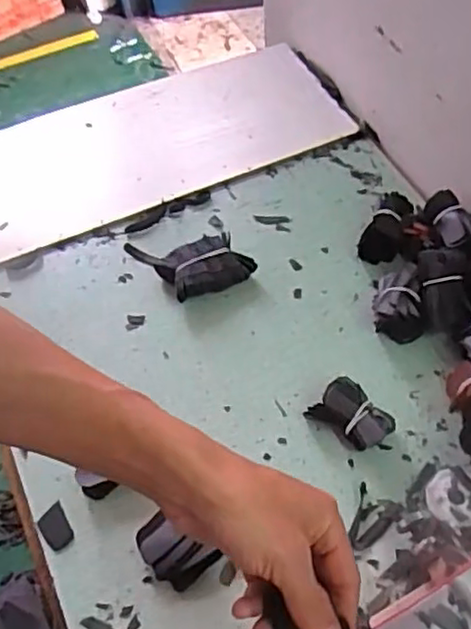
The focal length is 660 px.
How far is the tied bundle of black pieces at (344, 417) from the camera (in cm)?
63.0
